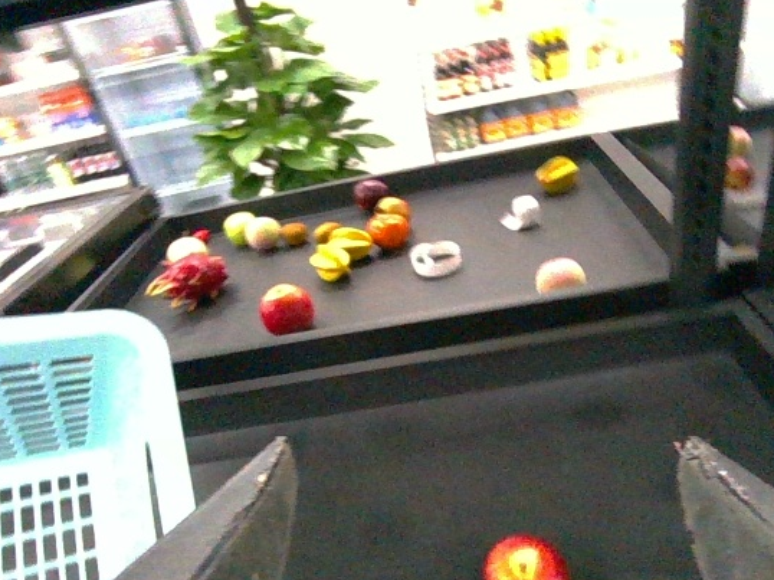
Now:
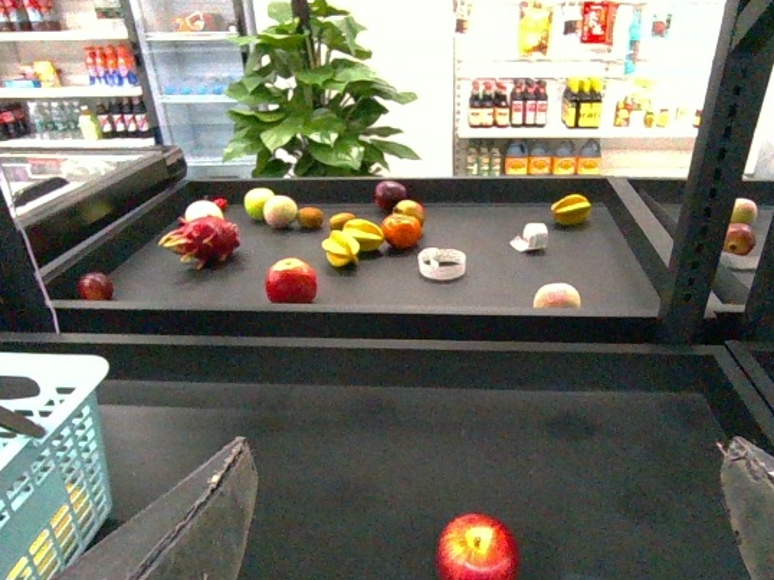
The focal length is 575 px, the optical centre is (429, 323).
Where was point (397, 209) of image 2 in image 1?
[380, 209]
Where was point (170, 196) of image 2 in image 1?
[150, 238]
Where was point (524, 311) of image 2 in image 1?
[529, 299]
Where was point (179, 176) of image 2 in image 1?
[154, 215]
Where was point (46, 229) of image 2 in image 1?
[34, 299]
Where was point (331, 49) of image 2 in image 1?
[284, 51]
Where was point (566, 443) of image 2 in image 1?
[596, 433]
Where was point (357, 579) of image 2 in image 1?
out of view
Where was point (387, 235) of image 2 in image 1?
[375, 238]
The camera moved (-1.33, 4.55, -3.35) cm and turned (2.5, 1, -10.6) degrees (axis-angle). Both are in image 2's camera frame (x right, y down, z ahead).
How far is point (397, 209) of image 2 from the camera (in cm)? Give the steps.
In image 1: (380, 209)
Lens distortion: small
Without the rotation = (380, 209) rotated by (-2.5, -1, 10.6) degrees = (390, 227)
Disparity in y = 227 - 209 = 18 px
Pixels from centre = 227 - 323 = -96 px
Depth = (focal length * move down - pixels from centre * move ahead) / disparity = (575 * 4.55 - (-96) * (-3.35)) / 18 = (2616.25 - 321.6) / 18 = 2294.65 / 18 = 127.5 cm
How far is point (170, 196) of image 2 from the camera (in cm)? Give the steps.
In image 1: (150, 238)
Lens distortion: small
Without the rotation = (150, 238) rotated by (-2.5, -1, 10.6) degrees = (158, 212)
Disparity in y = 212 - 196 = 16 px
Pixels from centre = 212 - 323 = -111 px
Depth = (focal length * move down - pixels from centre * move ahead) / disparity = (575 * 4.55 - (-111) * (-3.35)) / 16 = (2616.25 - 371.85) / 16 = 2244.4 / 16 = 140.3 cm
